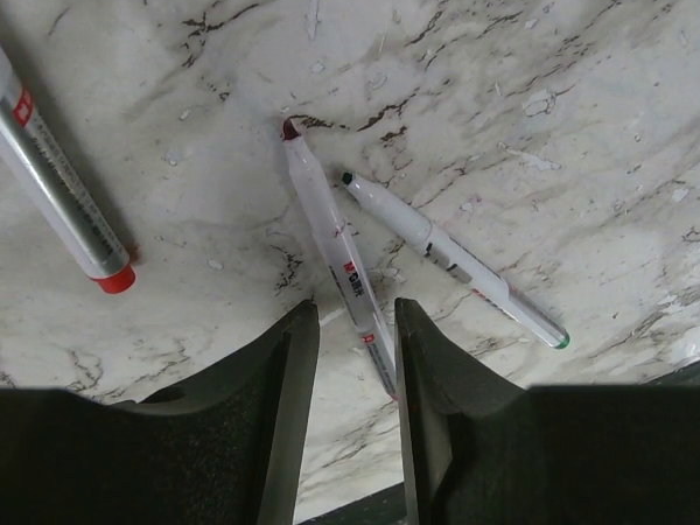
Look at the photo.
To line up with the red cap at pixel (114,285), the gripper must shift left.
